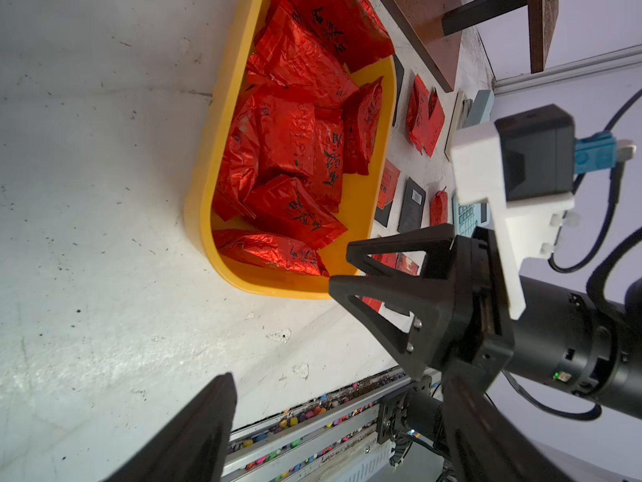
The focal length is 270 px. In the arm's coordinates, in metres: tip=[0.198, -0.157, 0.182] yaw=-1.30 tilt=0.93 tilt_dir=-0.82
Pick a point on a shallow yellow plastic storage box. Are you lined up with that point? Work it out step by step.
Shallow yellow plastic storage box: pixel (257, 280)
Going straight down, the gripper lands at: (172, 296)
Error right in the image ≈ 0.034 m
Error up in the image ≈ 0.014 m
Image right, in the arm's axes = (cos(yaw), sin(yaw)) = (cos(-1.30), sin(-1.30)) = (0.267, -0.964)
Image up, in the arm's axes = (-sin(yaw), cos(yaw)) = (0.964, 0.267)
Move = error right * image right + error up * image up = 0.034 * (0.267, -0.964) + 0.014 * (0.964, 0.267) = (0.023, -0.029) m
Target = tip + move = (0.198, -0.157) + (0.023, -0.029) = (0.221, -0.186) m
Length of the move = sqrt(0.023^2 + (-0.029)^2) = 0.037 m
Lined up (within 0.02 m)? 0.037 >= 0.02, so no
